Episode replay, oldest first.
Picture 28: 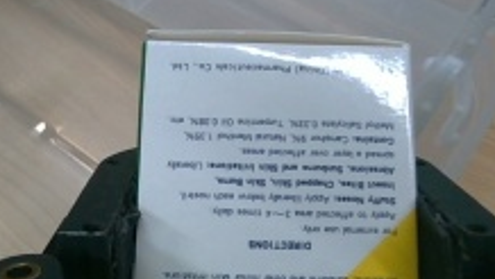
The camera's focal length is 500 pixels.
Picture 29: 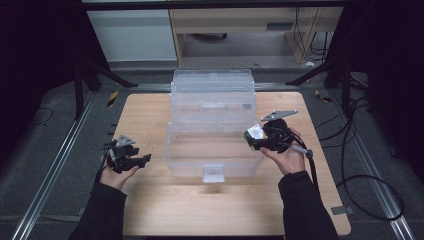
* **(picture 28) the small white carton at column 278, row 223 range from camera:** 8.2 centimetres
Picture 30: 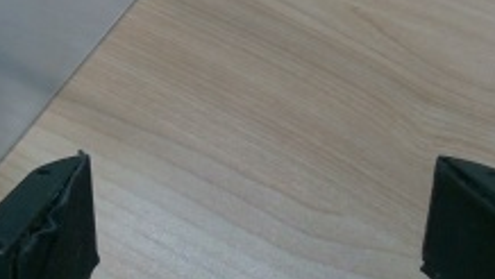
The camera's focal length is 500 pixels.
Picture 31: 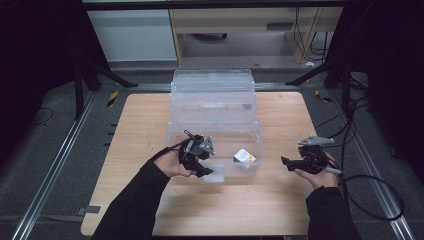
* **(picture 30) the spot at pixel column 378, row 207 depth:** 18.2 centimetres
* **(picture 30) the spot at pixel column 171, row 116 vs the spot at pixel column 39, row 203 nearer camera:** the spot at pixel column 39, row 203
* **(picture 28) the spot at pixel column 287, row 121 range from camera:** 8.7 centimetres
